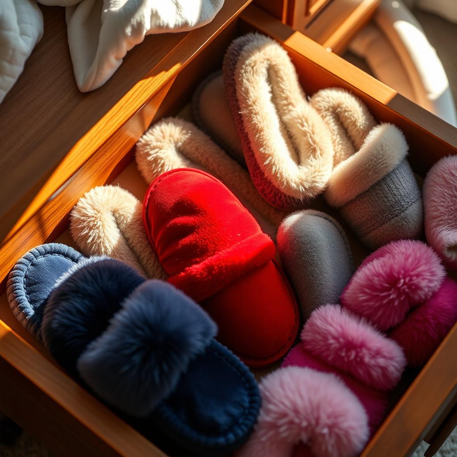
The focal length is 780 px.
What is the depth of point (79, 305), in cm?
77.0
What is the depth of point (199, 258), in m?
0.85
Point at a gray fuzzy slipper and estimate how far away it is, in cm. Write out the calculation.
Location: (368, 172)
Opposite edges: (334, 88), (397, 239)
Span in the image = √((397 - 334)² + (239 - 88)²) = 164 px
Real span ≈ 18.5 cm
Distance = focal length × real span / span in the image = 780 × 18.5 / 164 = 88.0 cm
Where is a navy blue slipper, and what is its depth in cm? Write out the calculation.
Location: (137, 346)
Opposite edges: (20, 260), (250, 430)
Span in the image = √((250 - 20)² + (430 - 260)²) = 286 px
Real span ≈ 27.8 cm
Distance = focal length × real span / span in the image = 780 × 27.8 / 286 = 75.8 cm
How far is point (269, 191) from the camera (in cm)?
91.3
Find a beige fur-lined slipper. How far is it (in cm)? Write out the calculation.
Location: (276, 124)
Opposite edges: (243, 36), (305, 205)
Span in the image = √((305 - 243)² + (205 - 36)²) = 180 px
Real span ≈ 21.2 cm
Distance = focal length × real span / span in the image = 780 × 21.2 / 180 = 91.9 cm
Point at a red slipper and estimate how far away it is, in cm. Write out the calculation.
Location: (222, 263)
Opposite edges: (164, 174), (283, 355)
Span in the image = √((283 - 164)² + (355 - 174)²) = 217 px
Real span ≈ 23.6 cm
Distance = focal length × real span / span in the image = 780 × 23.6 / 217 = 84.8 cm
